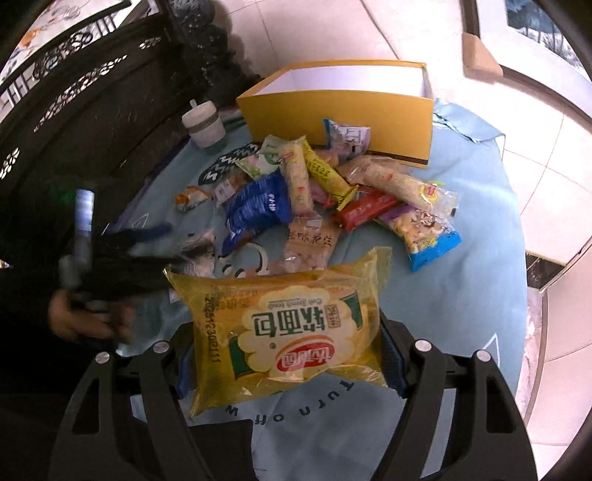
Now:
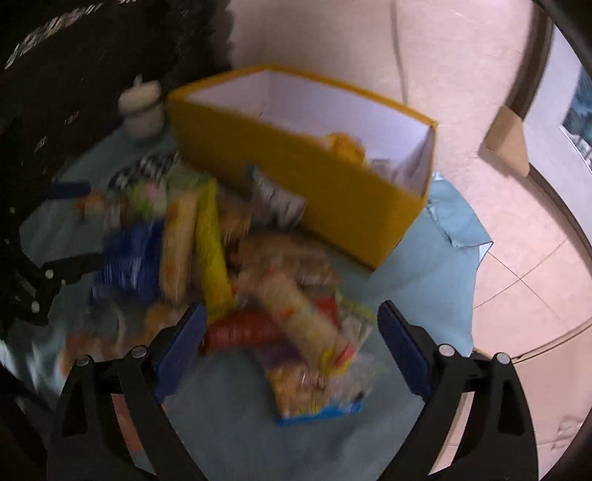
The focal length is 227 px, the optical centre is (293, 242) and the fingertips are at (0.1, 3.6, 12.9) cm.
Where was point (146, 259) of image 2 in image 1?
[276, 194]
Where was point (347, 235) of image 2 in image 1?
[400, 141]
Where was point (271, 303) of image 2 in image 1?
[377, 175]
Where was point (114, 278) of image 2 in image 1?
[254, 212]
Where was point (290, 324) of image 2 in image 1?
[392, 184]
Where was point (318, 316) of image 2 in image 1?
[407, 175]
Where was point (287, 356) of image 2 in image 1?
[399, 212]
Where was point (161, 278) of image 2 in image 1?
[292, 202]
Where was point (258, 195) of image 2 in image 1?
[337, 135]
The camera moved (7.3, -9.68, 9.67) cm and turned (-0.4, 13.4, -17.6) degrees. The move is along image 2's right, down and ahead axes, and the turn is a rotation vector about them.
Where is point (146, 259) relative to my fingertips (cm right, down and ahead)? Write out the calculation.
Match in image 1: (276, 194)
Lens distortion: too large to triangulate
Depth by eye ≈ 18.1 cm
Right of the camera ≈ -13.8 cm
Down from the camera ≈ 1.7 cm
Offset = (right, down, depth) - fingertips = (-13.8, 1.7, 18.1) - (0.1, 3.6, 12.9) = (-13.9, -1.9, 5.2) cm
Would the fingertips close on that exact spot? no
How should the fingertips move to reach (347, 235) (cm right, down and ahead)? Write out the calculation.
Match in image 1: (400, 141)
Lens distortion: too large to triangulate
Depth by eye ≈ 21.4 cm
Right of the camera = (x - centre x) · depth / focal length = (347 - 293) · 21.4 / 227 = 5.1 cm
Down from the camera = (y - centre y) · depth / focal length = (235 - 242) · 21.4 / 227 = -0.7 cm
Offset = (right, down, depth) - fingertips = (5.1, -0.7, 21.4) - (0.1, 3.6, 12.9) = (5.0, -4.3, 8.5) cm
Would the fingertips close on that exact spot? no
